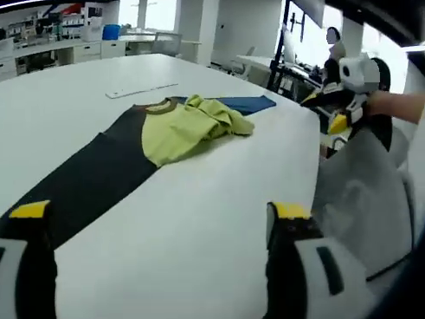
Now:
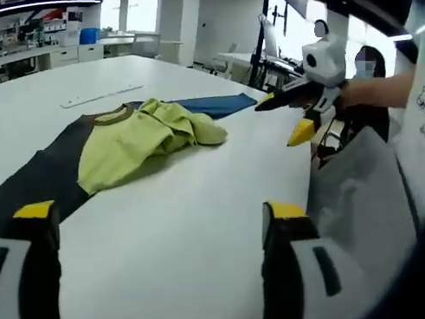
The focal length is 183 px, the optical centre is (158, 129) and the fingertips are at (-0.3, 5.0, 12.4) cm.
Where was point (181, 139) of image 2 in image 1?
[221, 128]
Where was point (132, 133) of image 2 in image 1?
[185, 121]
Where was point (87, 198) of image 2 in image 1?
[155, 170]
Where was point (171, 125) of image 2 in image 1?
[214, 116]
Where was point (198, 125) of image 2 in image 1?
[235, 118]
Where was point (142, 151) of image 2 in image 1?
[196, 134]
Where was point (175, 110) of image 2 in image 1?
[215, 105]
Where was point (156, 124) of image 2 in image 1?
[202, 115]
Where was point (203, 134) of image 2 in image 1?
[238, 126]
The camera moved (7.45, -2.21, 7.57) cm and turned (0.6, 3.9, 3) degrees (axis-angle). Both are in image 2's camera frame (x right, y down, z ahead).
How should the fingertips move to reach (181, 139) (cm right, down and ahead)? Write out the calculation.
Match in image 1: (221, 128)
Lens distortion: too large to triangulate
Depth ≈ 33.2 cm
Right of the camera ≈ 4.1 cm
Down from the camera ≈ 2.0 cm
Offset = (right, down, depth) - fingertips = (4.1, 2.0, 33.2) - (-0.3, 5.0, 12.4) = (4.4, -3.0, 20.8) cm
Between the fingers? no
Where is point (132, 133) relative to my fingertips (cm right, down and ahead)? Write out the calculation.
Match in image 1: (185, 121)
Lens distortion: small
Corrected for the turn = (185, 121) rotated by (-0.6, -3.9, -3) degrees = (172, 122)
Disparity in x = 172 - 132 = 40 px
Pixels from centre = 172 - 158 = 14 px
Depth = (focal length · move right - pixels from centre · move ahead) / disparity = (183 · 7.45 - 14 · 7.57) / 40 = (1363.35 - 105.98) / 40 = 1257.37 / 40 = 31.4 cm
Right of the camera = (x - centre x) · depth / focal length = (132 - 158) · 31.4 / 183 = -4.5 cm
Down from the camera = (y - centre y) · depth / focal length = (133 - 129) · 31.4 / 183 = 0.7 cm
Offset = (right, down, depth) - fingertips = (-4.5, 0.7, 31.4) - (-0.3, 5.0, 12.4) = (-4.2, -4.3, 19.0) cm
Between the fingers? no
